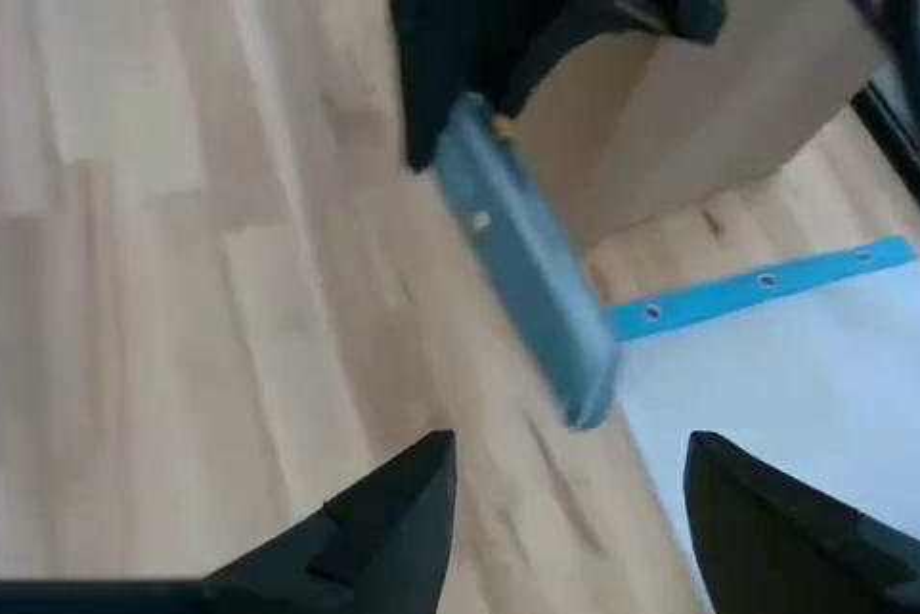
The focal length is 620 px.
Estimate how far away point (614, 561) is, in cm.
37.0
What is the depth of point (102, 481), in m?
0.328
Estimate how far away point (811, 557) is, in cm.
6.7
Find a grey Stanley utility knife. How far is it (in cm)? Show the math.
Pixel: (500, 209)
Endpoints: (491, 281), (567, 240)
Size in the image = sqrt((567 - 491)**2 + (281 - 240)**2) = 86 px
True size ~ 2.7 cm
Distance = focal length * true size / size in the image = 620 * 2.7 / 86 = 19.5 cm
